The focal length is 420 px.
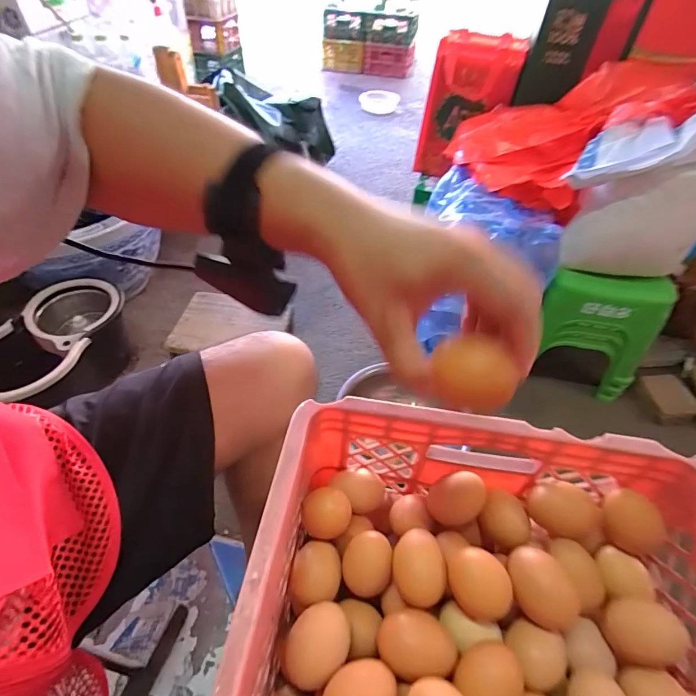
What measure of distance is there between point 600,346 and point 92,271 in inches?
53.25

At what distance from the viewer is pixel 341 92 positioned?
7.805ft

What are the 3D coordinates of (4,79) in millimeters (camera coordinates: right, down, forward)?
(-188, -146, 224)

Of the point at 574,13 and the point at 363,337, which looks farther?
the point at 363,337

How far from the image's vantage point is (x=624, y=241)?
924 millimetres

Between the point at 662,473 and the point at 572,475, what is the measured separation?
62 mm

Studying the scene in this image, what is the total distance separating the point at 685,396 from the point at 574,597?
1126 millimetres

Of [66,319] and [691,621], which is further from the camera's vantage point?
[66,319]

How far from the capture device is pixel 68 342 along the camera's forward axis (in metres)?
1.00

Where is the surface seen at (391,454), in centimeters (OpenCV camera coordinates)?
(3.9, 9.8, 38.3)

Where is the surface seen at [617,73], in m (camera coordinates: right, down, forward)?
(0.600, -0.611, 0.976)

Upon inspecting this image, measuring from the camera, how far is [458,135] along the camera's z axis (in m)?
1.05

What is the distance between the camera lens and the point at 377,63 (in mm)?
2459

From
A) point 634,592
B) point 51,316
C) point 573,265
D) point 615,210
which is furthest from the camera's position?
point 51,316

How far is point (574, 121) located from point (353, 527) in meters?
1.04

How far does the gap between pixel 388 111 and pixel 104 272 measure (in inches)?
68.38

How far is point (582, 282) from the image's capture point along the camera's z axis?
3.258 ft

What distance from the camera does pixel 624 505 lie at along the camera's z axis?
1.136 feet

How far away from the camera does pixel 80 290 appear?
1.14 metres

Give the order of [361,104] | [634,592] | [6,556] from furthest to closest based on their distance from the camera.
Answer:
[361,104] → [634,592] → [6,556]

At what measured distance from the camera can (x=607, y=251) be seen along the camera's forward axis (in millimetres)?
954

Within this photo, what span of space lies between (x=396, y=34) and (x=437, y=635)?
2739 mm

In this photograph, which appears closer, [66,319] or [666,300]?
[666,300]
